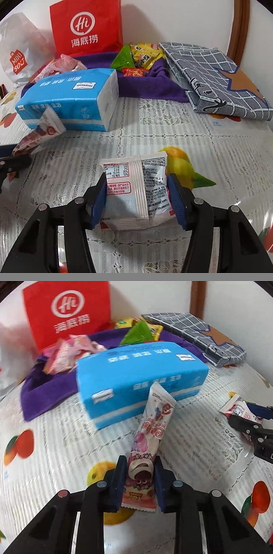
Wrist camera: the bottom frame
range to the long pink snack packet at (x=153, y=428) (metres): 0.117
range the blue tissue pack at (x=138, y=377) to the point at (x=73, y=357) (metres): 0.119
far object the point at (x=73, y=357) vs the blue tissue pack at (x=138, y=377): point at (x=73, y=357)
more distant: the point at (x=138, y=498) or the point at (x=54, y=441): point at (x=54, y=441)
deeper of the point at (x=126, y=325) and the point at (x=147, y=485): point at (x=126, y=325)
